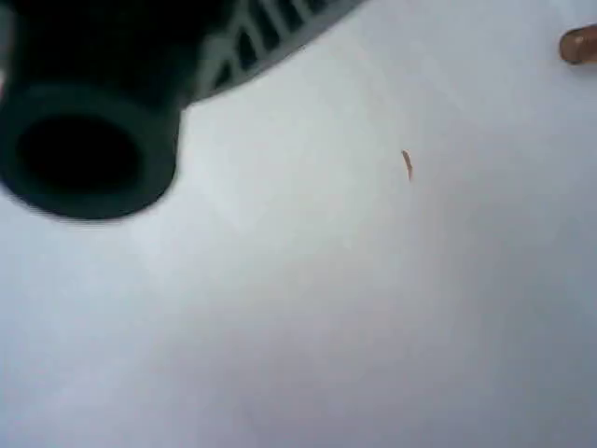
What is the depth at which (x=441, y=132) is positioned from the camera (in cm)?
18.3

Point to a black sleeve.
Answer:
(89, 154)

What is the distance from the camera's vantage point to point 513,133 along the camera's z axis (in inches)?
7.09
